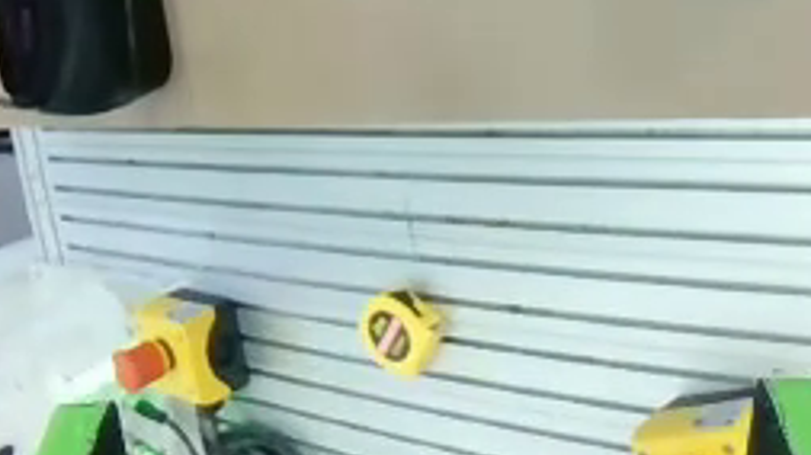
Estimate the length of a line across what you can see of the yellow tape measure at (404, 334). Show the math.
Real size ≈ 5.9 cm
Endpoints: (371, 301), (430, 360)
Apparent size = √((430 − 371)² + (360 − 301)²) = 83 px
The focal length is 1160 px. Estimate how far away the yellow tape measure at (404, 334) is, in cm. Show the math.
Distance from the camera = focal length × real size ÷ apparent size = 1160 × 5.9 ÷ 83 = 82.5 cm
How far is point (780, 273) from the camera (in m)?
0.624
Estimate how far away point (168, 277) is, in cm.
100.6
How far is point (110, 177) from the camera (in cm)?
103.0
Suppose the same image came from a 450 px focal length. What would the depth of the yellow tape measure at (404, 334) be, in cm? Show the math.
Distance from the camera = focal length × real size ÷ apparent size = 450 × 5.9 ÷ 83 = 32.0 cm
